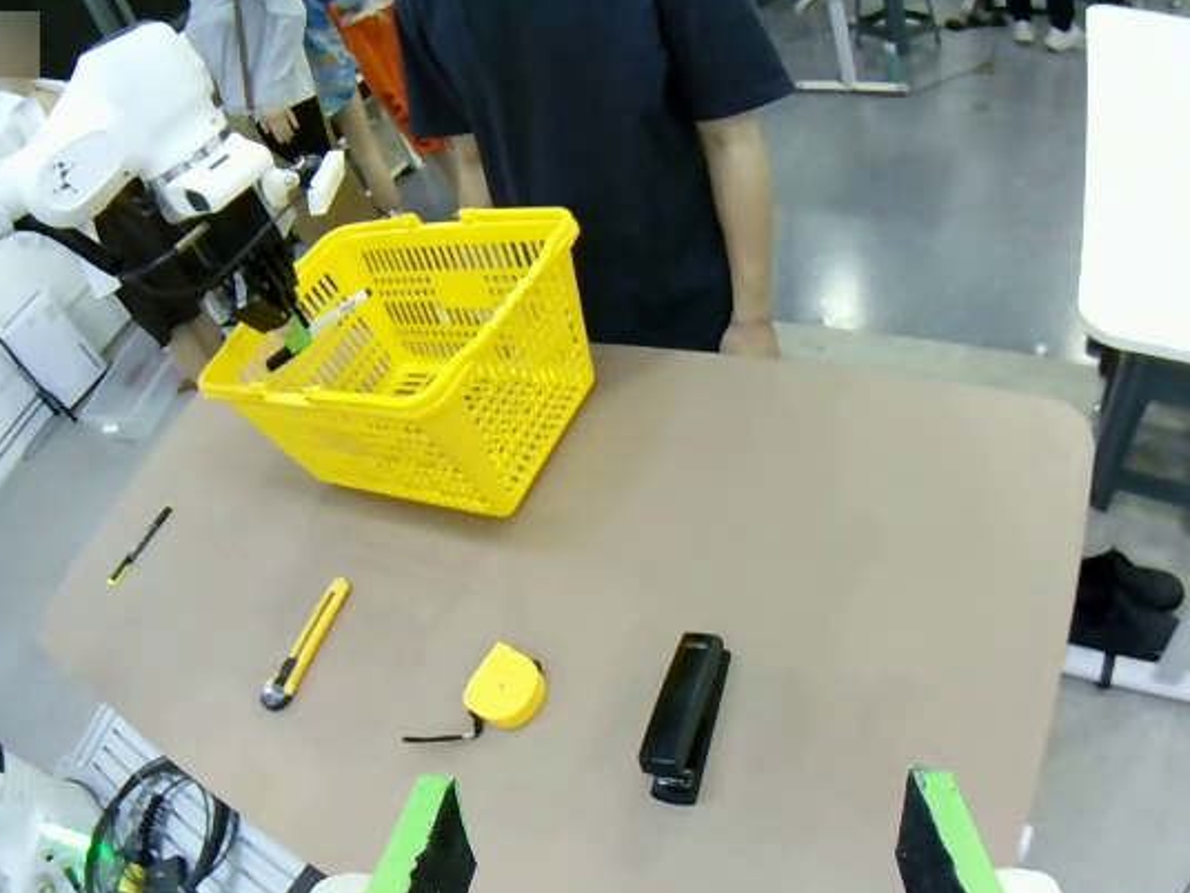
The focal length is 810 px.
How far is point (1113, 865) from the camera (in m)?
1.20
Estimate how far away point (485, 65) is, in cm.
73.5
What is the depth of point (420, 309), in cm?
84.5
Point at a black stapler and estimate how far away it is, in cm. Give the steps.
Location: (687, 707)
Edges: (663, 799), (702, 633)
Size in the image = sqrt((702 - 663)^2 + (799 - 633)^2) = 171 px
Real size ≈ 11.9 cm
Distance from the camera = focal length * real size / size in the image = 810 * 11.9 / 171 = 56.4 cm
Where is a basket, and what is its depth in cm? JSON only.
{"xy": [436, 396], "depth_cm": 56.4}
